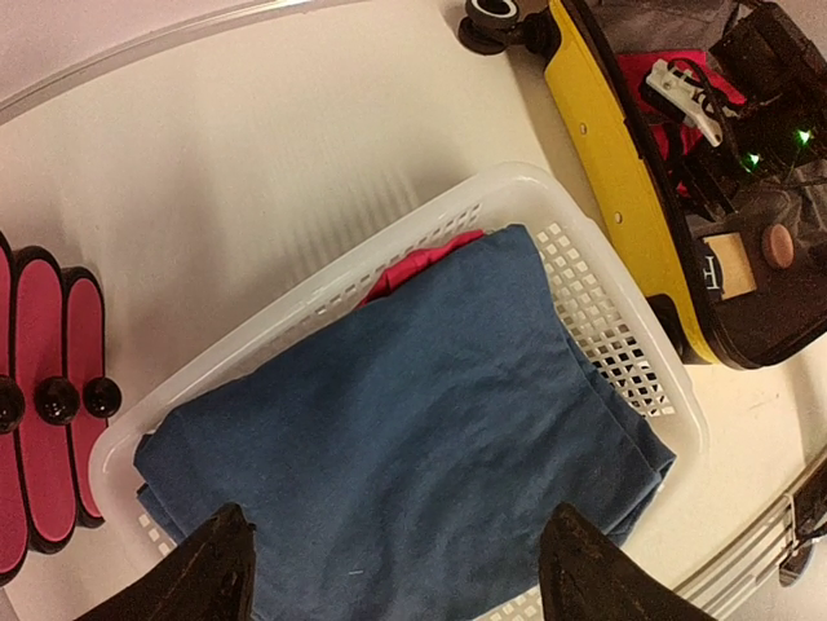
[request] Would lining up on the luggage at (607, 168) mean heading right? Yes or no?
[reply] yes
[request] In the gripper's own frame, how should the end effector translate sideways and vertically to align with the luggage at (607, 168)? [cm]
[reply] 17.7 right / 4.7 up
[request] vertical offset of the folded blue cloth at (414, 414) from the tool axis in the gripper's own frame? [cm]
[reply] 8.2 down
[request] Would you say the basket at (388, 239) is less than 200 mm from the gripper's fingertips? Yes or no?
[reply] yes
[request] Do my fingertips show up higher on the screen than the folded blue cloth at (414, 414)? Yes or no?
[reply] no
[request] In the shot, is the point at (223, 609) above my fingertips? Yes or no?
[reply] no
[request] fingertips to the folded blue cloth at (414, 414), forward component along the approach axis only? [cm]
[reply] 14.3
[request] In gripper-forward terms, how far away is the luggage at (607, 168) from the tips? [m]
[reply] 0.295
